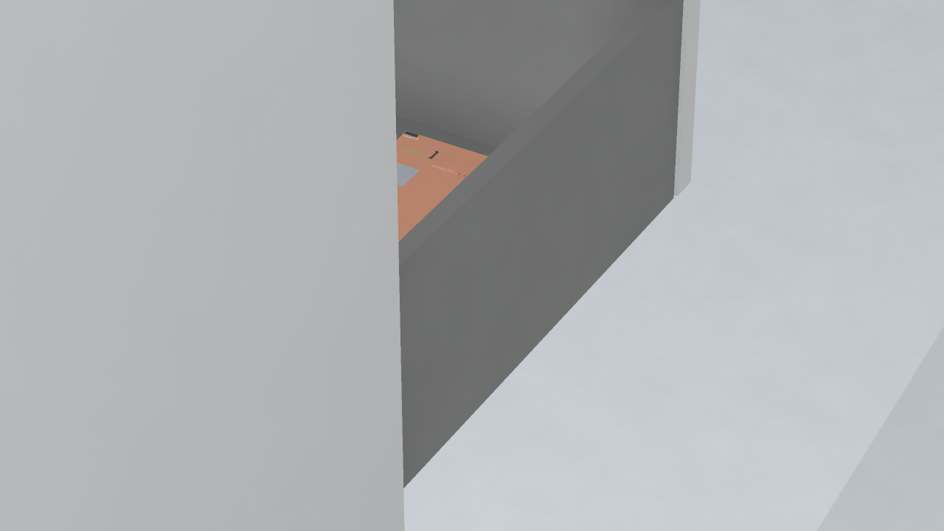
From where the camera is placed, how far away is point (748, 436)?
9.617 feet

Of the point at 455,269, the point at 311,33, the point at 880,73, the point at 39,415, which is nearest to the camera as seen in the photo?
the point at 39,415

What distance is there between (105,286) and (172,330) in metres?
0.045

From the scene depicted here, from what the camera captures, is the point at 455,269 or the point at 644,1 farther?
the point at 644,1

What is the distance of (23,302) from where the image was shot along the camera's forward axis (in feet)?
2.454

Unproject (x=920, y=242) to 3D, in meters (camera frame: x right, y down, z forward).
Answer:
(0.520, -0.027, 3.220)

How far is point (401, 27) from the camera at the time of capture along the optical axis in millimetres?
1210

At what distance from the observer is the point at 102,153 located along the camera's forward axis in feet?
2.493

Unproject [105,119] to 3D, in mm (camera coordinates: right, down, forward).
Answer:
(-100, -40, 756)

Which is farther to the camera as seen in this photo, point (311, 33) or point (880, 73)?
point (880, 73)

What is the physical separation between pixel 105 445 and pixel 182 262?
0.058 meters

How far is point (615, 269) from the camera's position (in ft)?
10.422

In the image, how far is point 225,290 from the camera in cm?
84.3

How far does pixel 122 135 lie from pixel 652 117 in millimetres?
413

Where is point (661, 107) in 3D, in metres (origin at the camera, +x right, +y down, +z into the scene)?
(0.078, -0.065, 1.147)

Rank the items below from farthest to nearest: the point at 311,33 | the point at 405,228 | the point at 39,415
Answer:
the point at 405,228
the point at 311,33
the point at 39,415

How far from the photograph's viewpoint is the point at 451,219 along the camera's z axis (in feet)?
3.287

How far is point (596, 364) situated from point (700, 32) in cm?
72.0

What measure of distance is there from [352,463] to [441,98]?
0.299 meters

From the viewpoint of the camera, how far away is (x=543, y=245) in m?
1.083

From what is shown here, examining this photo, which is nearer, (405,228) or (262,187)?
(262,187)

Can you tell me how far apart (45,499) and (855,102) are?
9.042ft

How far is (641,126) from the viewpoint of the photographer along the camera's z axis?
44.65 inches
